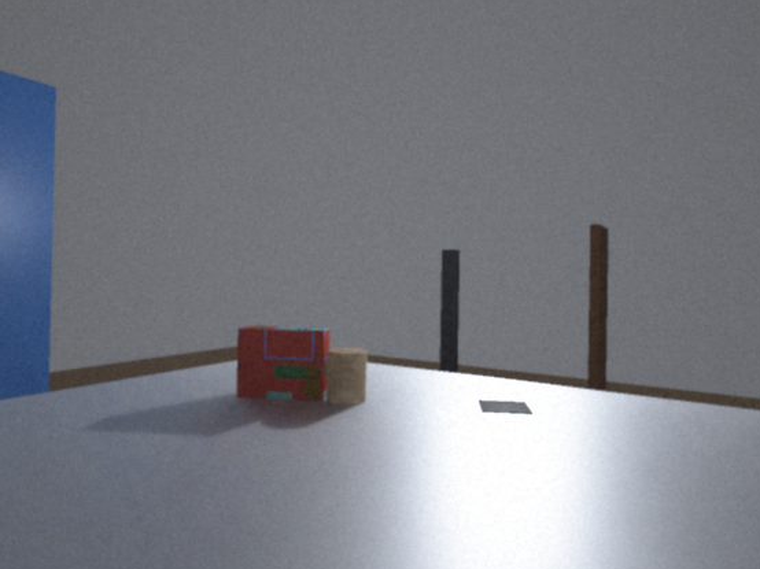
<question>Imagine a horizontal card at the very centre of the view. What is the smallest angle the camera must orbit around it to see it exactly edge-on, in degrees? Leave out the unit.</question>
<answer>1</answer>
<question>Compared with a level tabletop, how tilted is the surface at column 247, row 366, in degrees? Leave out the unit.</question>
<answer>90</answer>
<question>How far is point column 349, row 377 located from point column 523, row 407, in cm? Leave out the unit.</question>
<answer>22</answer>
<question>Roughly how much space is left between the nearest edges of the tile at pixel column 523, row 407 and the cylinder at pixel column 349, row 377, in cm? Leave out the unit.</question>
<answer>15</answer>
